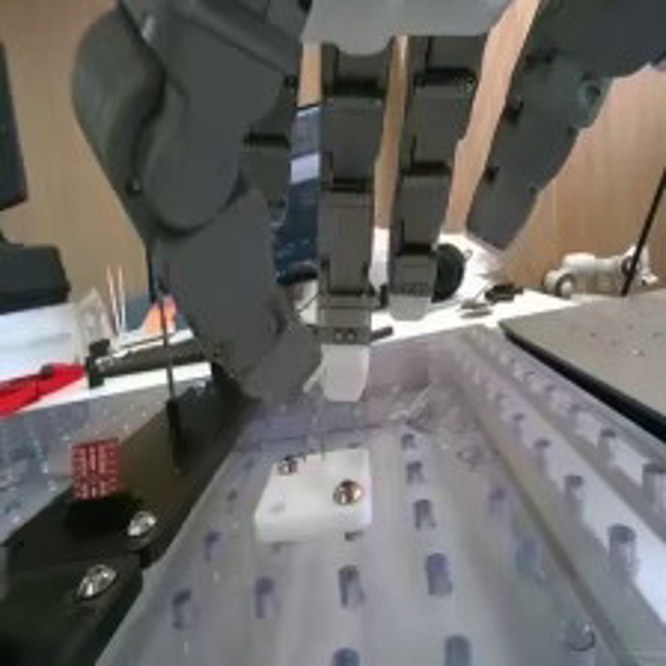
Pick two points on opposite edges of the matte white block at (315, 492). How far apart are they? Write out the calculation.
Real size ≈ 3.8 cm
Edges: (260, 501), (368, 484)
Size in the image = √((368 − 260)² + (501 − 484)²) = 109 px
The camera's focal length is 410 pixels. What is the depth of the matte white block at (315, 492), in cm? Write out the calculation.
Distance from the camera = focal length × real size / size in the image = 410 × 3.8 / 109 = 14.3 cm
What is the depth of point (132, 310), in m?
2.614
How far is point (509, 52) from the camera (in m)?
2.330
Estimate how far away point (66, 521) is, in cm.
15.7
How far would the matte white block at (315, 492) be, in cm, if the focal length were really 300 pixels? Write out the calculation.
Distance from the camera = focal length × real size / size in the image = 300 × 3.8 / 109 = 10.5 cm
